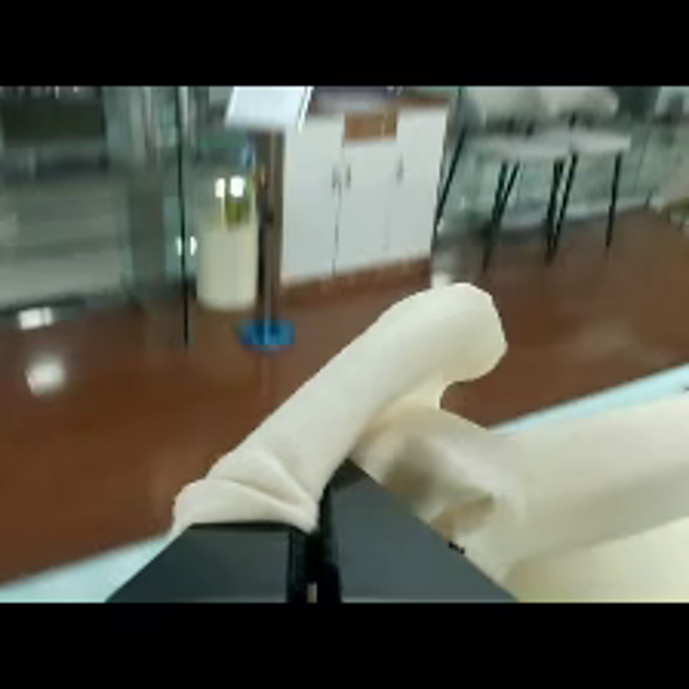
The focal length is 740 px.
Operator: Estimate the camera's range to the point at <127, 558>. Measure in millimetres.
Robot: 891 millimetres.
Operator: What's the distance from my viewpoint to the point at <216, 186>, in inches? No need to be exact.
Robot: 112 inches.
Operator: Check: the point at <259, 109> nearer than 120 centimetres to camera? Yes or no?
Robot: No.
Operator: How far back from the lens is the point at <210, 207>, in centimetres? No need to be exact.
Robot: 286 centimetres.
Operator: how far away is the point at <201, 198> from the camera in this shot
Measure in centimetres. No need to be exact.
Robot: 286 centimetres.
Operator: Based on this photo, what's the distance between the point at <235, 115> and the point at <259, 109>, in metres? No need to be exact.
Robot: 0.08 metres.
